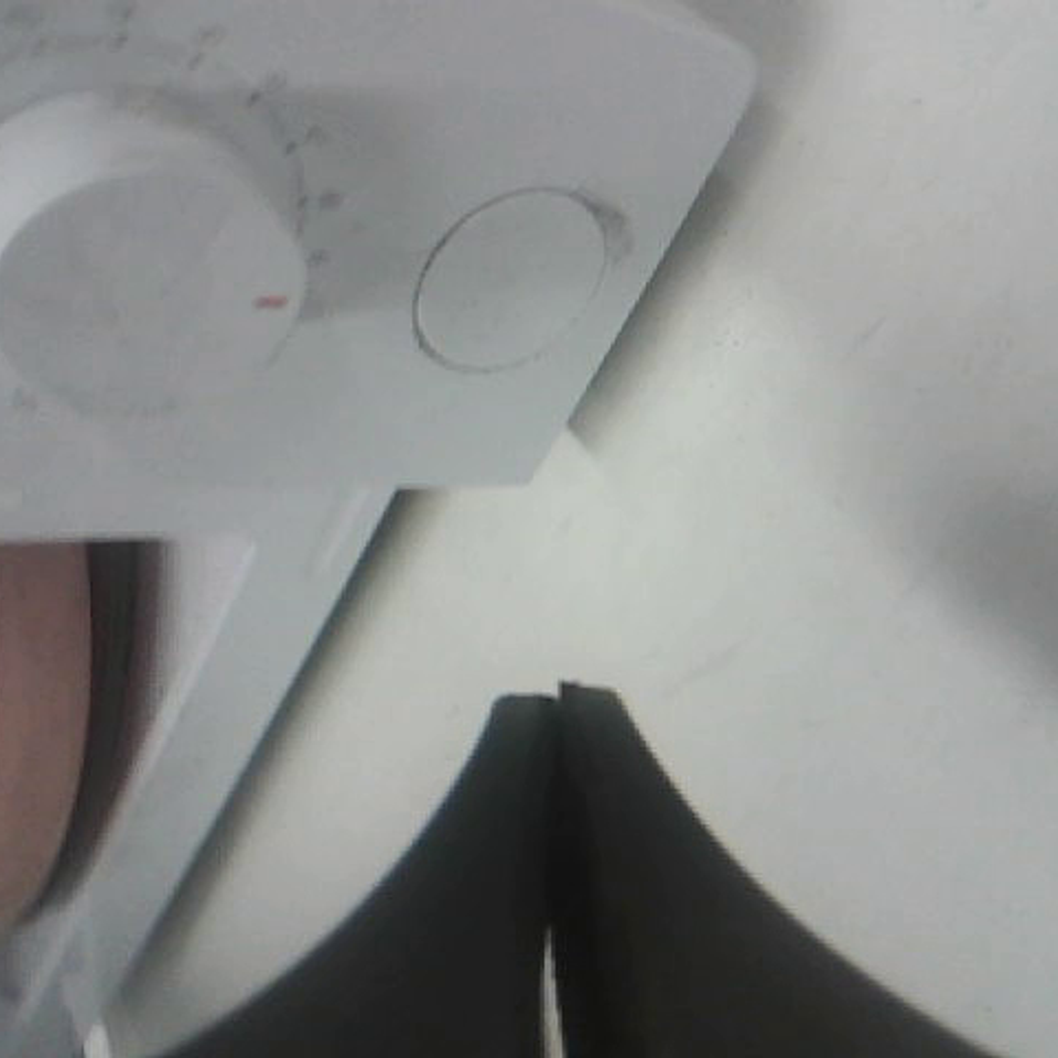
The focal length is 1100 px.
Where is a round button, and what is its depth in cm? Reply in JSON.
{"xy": [512, 278], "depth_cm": 18.0}
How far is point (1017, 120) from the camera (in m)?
0.17
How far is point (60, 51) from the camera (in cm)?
12.1
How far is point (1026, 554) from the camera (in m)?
0.16
